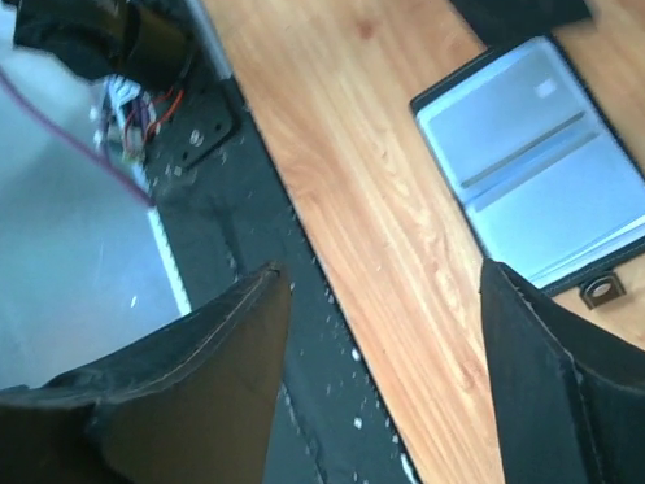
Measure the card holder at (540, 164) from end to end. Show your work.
Physical size ≈ 15.0 cm
Edges: (479, 58), (592, 265)
Size in pixels = √((592 − 479)² + (265 − 58)²) = 236 px
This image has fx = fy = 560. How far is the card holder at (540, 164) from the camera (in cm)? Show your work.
Depth = focal length × physical size ÷ size in pixels = 560 × 15.0 ÷ 236 = 35.6 cm
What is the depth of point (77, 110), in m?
0.555
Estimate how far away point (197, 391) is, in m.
0.079
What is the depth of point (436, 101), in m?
0.372
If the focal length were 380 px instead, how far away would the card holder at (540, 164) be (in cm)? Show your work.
Depth = focal length × physical size ÷ size in pixels = 380 × 15.0 ÷ 236 = 24.2 cm
